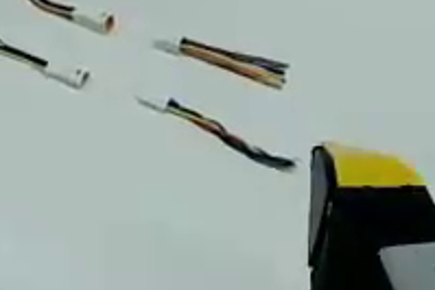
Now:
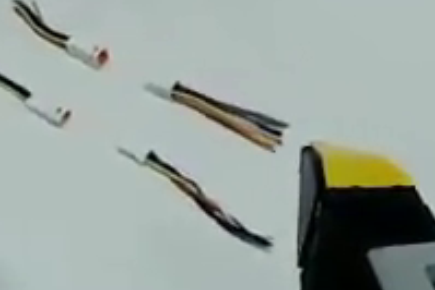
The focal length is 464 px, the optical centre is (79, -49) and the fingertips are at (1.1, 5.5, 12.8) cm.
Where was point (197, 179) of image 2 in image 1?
[219, 119]
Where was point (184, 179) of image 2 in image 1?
[206, 120]
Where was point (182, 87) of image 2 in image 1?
[189, 41]
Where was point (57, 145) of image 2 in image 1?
[77, 103]
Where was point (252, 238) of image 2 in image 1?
[276, 162]
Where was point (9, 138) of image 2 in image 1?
[27, 103]
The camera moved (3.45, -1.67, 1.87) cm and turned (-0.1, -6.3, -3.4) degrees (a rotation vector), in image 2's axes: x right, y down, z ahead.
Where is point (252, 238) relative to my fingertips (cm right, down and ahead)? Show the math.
Match in image 1: (276, 162)
Lens distortion: large, but it has little effect on this depth
Without the rotation = (276, 162) rotated by (0.1, 6.3, 3.4) degrees = (325, 186)
Shift in x = 325 - 252 = 73 px
Pixels from centre = 325 - 79 = 246 px
Depth = (focal length * move right - pixels from centre * move ahead) / shift = (464 * 3.45 - 246 * 1.87) / 73 = (1600.8 - 460.02) / 73 = 1140.78 / 73 = 15.6 cm
Right of the camera: about 7.2 cm
Down from the camera: about 12.0 cm
From the fingertips = (right, down, depth) - fingertips = (7.2, 12.0, 15.6) - (1.1, 5.5, 12.8) = (6.1, 6.5, 2.8) cm
Between the fingers? no
